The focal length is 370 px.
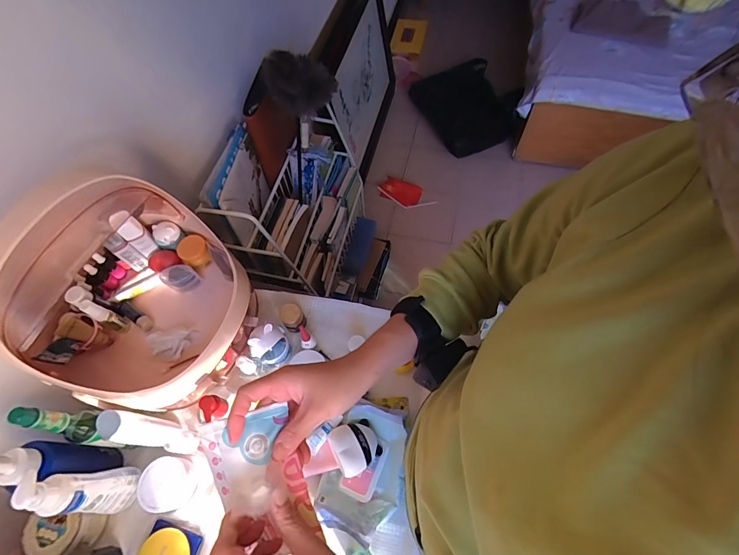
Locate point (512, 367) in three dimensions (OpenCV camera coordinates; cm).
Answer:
(10.9, 6.9, 28.4)

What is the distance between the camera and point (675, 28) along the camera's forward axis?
1.794 metres

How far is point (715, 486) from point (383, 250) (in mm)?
1414

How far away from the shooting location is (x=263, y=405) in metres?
0.356

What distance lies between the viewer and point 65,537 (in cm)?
53.5

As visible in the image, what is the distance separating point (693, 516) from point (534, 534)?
9.0cm

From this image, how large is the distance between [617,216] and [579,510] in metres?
0.182

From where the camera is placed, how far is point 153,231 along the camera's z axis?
2.047 feet

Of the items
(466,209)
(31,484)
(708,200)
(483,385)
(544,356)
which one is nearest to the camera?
(708,200)

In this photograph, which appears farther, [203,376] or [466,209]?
[466,209]

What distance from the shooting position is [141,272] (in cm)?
64.7

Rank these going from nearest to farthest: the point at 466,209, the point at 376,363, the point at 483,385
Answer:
the point at 483,385 → the point at 376,363 → the point at 466,209

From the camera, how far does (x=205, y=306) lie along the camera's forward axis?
63.5 centimetres

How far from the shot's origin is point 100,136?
63.9 cm

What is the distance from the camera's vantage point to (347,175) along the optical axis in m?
1.239

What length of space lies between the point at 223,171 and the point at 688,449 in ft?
2.834

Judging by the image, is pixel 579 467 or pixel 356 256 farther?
pixel 356 256

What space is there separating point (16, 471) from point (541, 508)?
2.033 feet

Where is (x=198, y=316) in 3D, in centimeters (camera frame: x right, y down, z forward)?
(-29.1, 6.7, 62.8)

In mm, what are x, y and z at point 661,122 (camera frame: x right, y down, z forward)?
(1381, -734, 1752)

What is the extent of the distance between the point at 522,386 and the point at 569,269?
0.298ft

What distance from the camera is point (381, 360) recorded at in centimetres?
38.3

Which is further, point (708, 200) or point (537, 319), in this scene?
point (537, 319)
